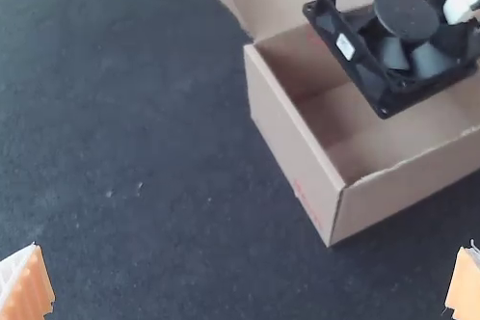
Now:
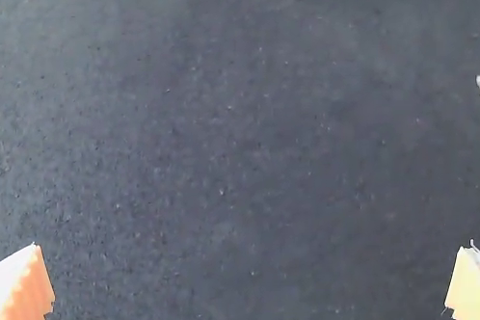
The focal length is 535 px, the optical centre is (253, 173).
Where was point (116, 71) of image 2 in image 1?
[33, 19]
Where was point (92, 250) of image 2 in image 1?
[35, 97]
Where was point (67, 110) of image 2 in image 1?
[10, 44]
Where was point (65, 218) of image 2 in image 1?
[17, 90]
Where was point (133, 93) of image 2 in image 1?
[44, 24]
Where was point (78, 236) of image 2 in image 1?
[26, 94]
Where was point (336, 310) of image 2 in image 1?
[174, 78]
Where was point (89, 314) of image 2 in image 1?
[38, 127]
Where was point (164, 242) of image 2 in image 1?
[73, 79]
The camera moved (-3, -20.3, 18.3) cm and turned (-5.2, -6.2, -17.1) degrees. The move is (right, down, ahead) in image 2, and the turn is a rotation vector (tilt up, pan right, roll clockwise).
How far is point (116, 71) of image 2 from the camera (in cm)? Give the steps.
Same point in image 1: (33, 19)
Lens distortion: too large to triangulate
Estimated depth ~ 32.5 cm
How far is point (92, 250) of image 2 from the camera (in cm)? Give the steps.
Same point in image 1: (35, 97)
Lens distortion: too large to triangulate
Estimated depth ~ 27.7 cm
